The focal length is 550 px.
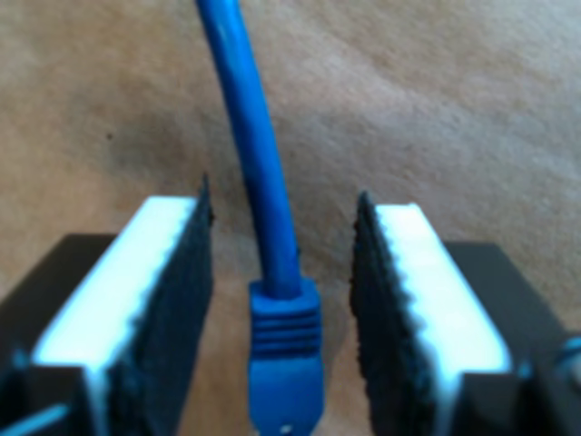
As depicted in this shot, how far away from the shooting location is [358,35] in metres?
0.099

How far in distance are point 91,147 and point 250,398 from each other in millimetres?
57

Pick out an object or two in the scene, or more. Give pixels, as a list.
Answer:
- cable [259,153]

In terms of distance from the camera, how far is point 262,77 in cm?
10.2

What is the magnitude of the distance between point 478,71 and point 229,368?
0.077 m

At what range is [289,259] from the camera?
0.091 meters

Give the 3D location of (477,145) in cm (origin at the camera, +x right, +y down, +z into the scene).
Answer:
(3.3, -1.3, 10.1)

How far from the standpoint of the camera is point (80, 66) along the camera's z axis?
4.16 inches

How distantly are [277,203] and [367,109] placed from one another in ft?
0.089

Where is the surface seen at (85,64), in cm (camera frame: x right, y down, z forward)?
(-4.0, -2.9, 10.6)

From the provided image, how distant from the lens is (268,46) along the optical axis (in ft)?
0.330

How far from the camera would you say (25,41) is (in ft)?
0.347

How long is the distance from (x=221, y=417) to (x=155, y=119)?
0.065m

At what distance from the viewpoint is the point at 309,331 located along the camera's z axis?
0.093 meters

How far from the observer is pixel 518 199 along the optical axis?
10.2 centimetres
